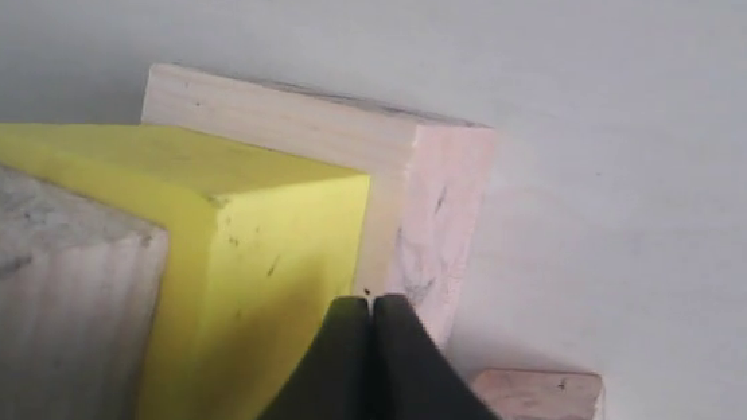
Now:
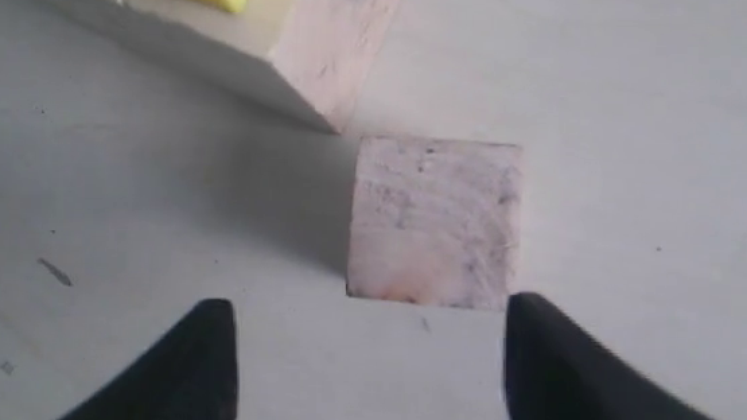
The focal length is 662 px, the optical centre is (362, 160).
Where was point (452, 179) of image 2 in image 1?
out of view
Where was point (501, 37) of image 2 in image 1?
[575, 250]
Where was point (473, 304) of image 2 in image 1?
out of view
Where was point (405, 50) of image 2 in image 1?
[489, 268]
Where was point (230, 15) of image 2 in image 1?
hidden
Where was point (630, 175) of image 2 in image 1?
[724, 379]
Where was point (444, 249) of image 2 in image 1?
out of view
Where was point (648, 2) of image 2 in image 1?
[718, 206]
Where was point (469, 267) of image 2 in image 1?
out of view
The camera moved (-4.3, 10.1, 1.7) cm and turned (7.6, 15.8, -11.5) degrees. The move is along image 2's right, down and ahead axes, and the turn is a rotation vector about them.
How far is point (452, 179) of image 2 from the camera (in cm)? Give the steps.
Same point in image 1: out of view, so can't triangulate
Depth by eye ~ 15.6 cm
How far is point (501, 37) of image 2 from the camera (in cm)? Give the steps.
Same point in image 1: (575, 250)
Lens distortion: small
Without the rotation = (575, 250) rotated by (-7.6, -15.8, 11.5) degrees = (360, 358)
Disparity in y = 358 - 37 = 321 px
Pixels from centre = 358 - 160 = 198 px
Depth = (focal length * move down - pixels from centre * move ahead) / disparity = (662 * 10.1 - 198 * 1.7) / 321 = (6686.2 - 336.6) / 321 = 6349.6 / 321 = 19.8 cm
